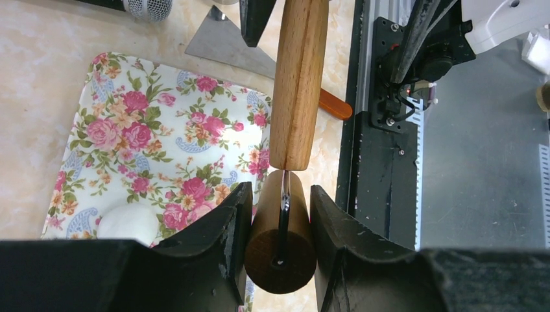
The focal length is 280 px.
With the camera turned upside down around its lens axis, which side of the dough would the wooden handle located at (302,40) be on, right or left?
left
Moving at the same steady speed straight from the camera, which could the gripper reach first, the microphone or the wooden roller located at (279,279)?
the wooden roller
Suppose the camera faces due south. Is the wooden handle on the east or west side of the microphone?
west
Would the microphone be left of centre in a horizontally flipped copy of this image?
no
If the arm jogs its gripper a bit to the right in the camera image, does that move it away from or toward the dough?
away from
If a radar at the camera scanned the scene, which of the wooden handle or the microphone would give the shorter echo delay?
the wooden handle
